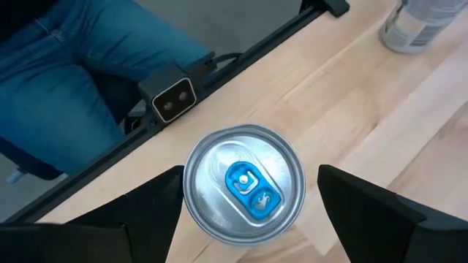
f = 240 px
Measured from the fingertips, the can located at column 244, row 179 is 0.3 in away.
